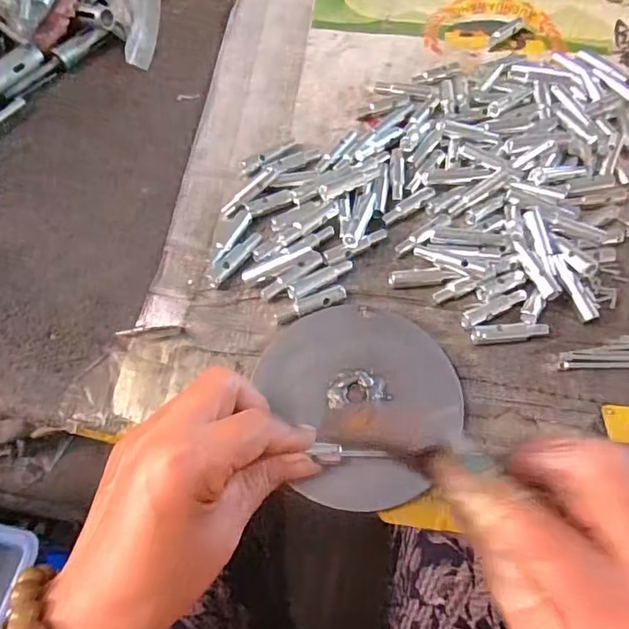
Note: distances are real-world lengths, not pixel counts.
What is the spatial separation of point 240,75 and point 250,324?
0.25 meters

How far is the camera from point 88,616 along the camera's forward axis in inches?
8.61

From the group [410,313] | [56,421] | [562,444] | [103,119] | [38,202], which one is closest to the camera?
[562,444]

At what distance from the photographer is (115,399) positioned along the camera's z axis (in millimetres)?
315

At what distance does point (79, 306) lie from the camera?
0.35 m

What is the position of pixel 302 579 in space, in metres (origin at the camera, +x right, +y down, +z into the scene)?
(-0.019, 0.418, 0.805)

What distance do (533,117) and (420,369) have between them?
0.26 metres

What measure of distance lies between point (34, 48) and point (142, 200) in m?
0.18

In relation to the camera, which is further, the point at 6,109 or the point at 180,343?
the point at 6,109

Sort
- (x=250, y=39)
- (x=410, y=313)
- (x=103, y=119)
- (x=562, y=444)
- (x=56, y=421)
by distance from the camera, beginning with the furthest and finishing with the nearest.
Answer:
(x=250, y=39) > (x=103, y=119) > (x=410, y=313) > (x=56, y=421) > (x=562, y=444)

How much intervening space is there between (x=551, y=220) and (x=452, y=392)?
160mm

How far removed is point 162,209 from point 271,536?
0.914 feet

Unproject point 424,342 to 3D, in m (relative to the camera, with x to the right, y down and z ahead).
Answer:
(0.072, 0.018, 0.334)

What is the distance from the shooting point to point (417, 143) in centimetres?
41.4

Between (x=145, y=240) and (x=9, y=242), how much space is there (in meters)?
0.10

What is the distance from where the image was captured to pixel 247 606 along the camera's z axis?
39.0 centimetres

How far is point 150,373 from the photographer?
0.32m

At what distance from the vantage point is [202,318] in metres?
0.34

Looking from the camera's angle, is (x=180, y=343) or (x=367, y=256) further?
(x=367, y=256)

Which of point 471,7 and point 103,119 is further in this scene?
point 471,7

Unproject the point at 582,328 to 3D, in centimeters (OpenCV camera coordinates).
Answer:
(18.5, 1.0, 35.2)

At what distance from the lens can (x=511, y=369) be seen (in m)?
0.33

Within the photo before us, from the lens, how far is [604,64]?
47.9cm
